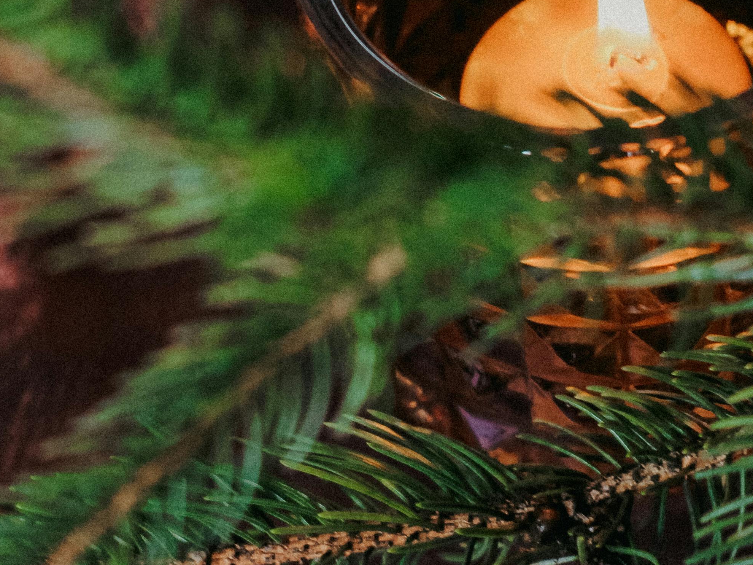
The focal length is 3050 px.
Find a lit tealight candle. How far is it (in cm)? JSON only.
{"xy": [604, 53], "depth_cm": 39.0}
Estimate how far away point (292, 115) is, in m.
0.267
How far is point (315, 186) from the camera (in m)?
0.266
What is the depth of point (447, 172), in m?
0.275
